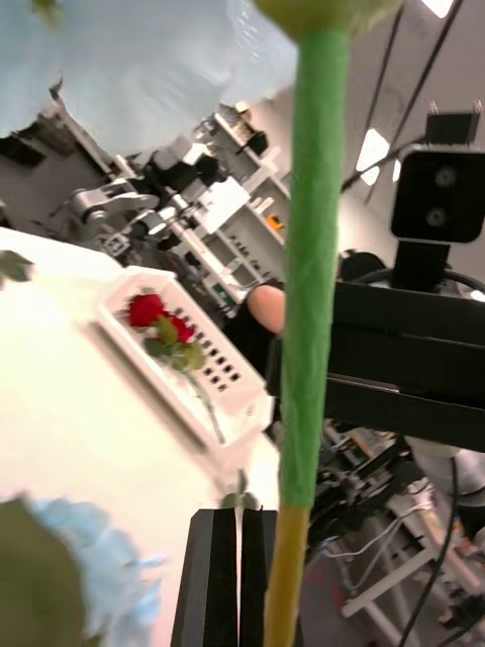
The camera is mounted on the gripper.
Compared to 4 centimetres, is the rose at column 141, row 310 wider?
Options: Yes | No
Yes

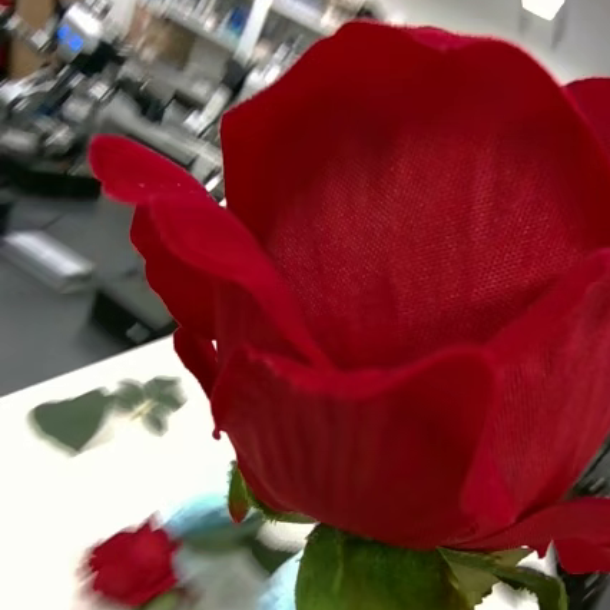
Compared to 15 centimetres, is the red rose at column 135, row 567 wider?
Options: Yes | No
No

